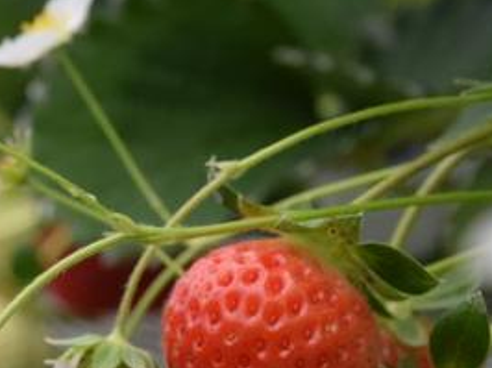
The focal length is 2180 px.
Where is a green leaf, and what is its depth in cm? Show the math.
Location: (172, 97)
Edge pixels: (43, 159), (283, 34)
Span in the image = √((283 − 43)² + (159 − 34)²) = 271 px
Actual span ≈ 5.8 cm
Distance from the camera = focal length × actual span / span in the image = 2180 × 5.8 / 271 = 46.7 cm
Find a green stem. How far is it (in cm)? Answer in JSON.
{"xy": [317, 213], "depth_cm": 32.6}
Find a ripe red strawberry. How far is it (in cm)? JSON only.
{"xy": [265, 354], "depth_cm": 33.5}
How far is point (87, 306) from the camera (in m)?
0.55
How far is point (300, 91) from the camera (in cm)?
49.0
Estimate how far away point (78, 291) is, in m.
0.55
